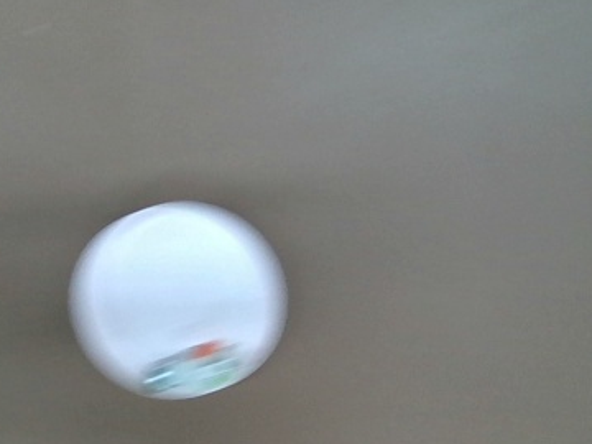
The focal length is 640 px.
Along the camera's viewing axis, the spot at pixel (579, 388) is 24 in out.
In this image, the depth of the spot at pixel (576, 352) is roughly 23 in.
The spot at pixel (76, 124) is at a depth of 22 in.
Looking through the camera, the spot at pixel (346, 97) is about 22 in away.
